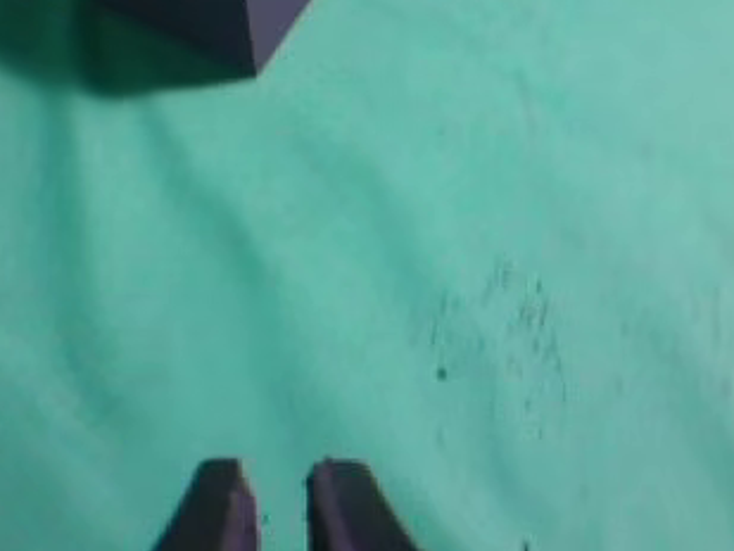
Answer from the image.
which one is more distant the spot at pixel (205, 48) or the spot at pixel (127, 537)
The spot at pixel (205, 48)

